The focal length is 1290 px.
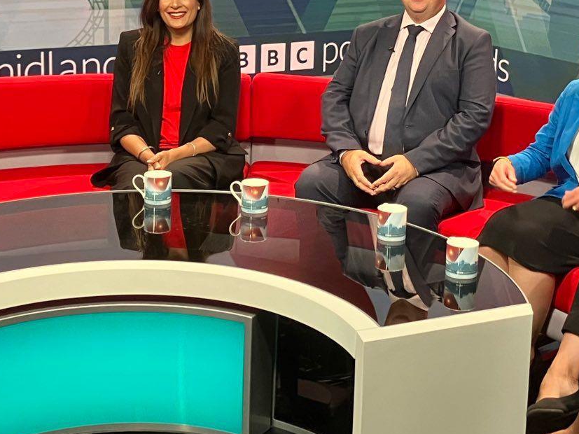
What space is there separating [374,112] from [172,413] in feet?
5.45

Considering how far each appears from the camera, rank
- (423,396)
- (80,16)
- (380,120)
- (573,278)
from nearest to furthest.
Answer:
(423,396) → (573,278) → (380,120) → (80,16)

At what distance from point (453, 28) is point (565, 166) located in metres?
0.75

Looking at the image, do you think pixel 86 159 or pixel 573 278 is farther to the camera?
pixel 86 159

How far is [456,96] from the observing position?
4.87 metres

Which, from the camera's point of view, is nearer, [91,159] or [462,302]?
[462,302]

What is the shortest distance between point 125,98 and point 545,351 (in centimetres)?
188

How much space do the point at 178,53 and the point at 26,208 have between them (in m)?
1.33

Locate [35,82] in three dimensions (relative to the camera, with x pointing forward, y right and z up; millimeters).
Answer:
(5139, -1016, 539)

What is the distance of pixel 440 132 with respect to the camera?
4814 millimetres

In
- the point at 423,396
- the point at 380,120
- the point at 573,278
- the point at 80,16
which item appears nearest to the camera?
the point at 423,396

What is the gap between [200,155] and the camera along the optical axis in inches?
198

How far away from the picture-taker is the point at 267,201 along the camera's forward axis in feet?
13.4

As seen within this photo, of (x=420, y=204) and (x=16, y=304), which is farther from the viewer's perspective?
(x=420, y=204)

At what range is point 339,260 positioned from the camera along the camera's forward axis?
3.62 meters

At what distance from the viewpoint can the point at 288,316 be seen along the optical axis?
3394mm

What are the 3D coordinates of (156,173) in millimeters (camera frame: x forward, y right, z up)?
(4044, -417, 137)

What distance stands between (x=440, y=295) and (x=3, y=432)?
4.23 ft

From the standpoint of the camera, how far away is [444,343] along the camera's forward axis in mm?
3203

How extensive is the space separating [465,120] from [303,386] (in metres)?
1.42

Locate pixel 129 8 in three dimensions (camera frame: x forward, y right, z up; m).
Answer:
(6.71, -0.83, 1.09)

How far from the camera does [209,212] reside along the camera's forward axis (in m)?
4.04

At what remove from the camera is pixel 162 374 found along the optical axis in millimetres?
3763
